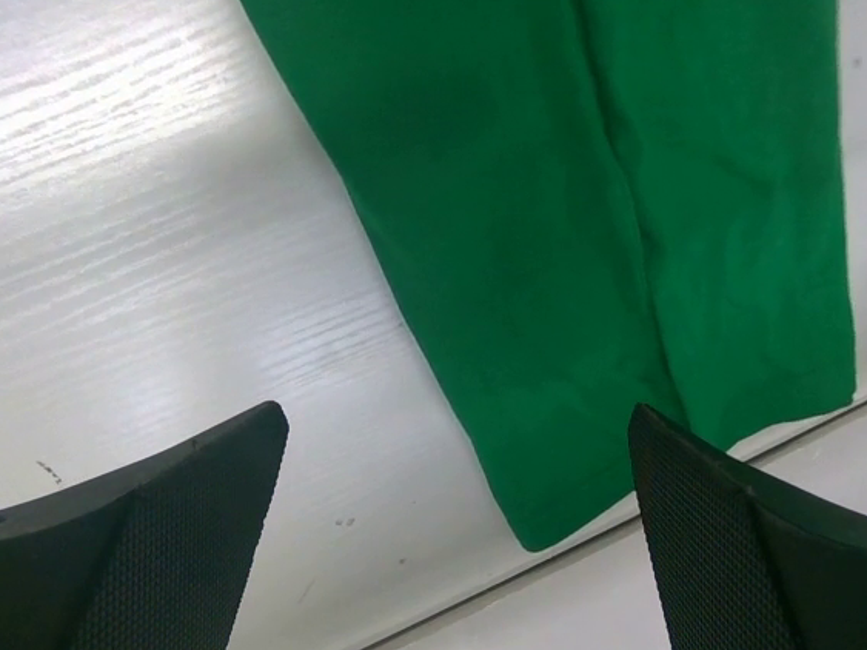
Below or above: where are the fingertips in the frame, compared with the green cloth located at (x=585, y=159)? Below
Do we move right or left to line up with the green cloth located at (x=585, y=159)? Right
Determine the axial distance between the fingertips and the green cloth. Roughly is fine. Approx. 126 millimetres
